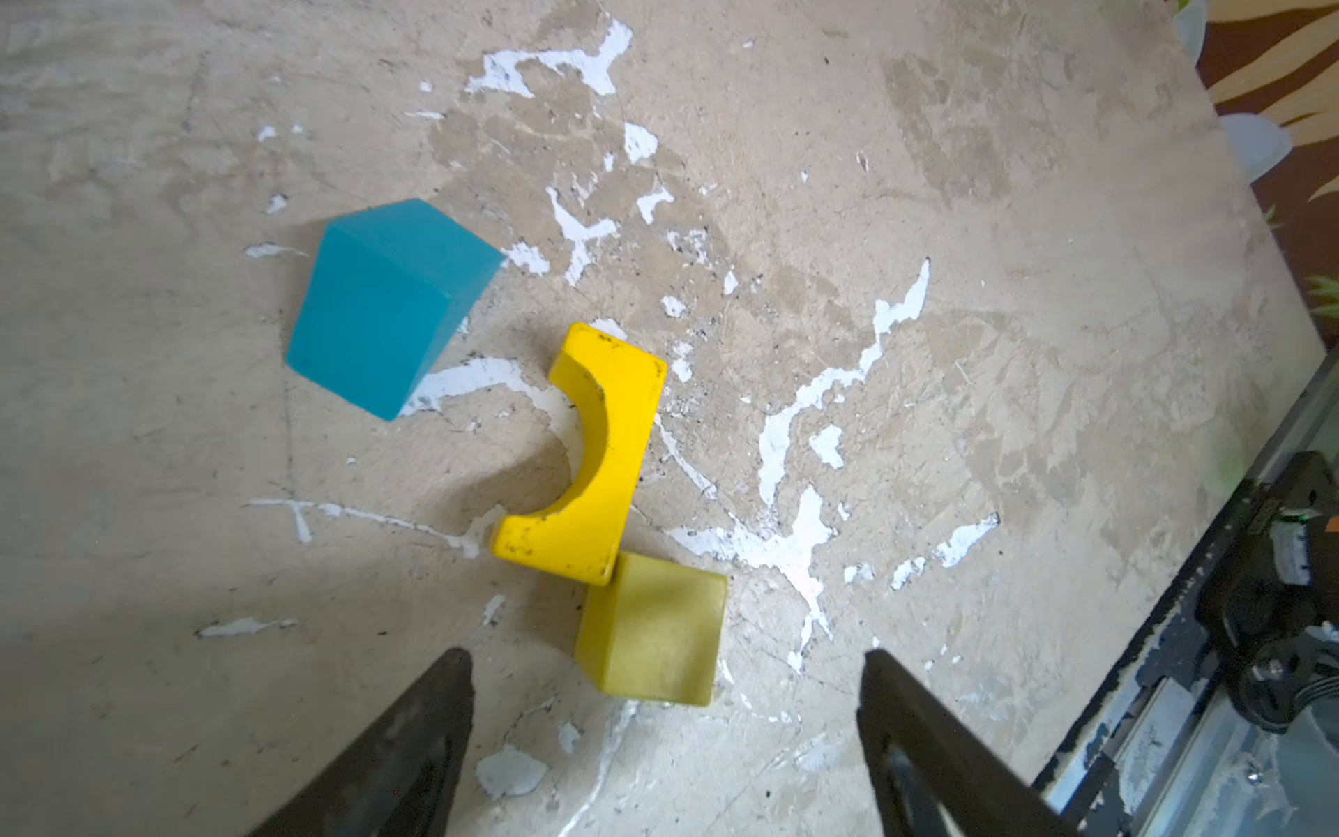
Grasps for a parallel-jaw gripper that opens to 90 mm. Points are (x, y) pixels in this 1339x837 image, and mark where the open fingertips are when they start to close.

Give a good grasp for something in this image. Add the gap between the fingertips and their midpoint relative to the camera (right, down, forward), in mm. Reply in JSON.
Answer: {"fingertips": [[570, 693], [677, 382]], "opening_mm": 90, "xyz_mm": [-11, 31, 140]}

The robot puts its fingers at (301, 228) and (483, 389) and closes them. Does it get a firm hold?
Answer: Yes

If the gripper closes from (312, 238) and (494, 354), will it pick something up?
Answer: Yes

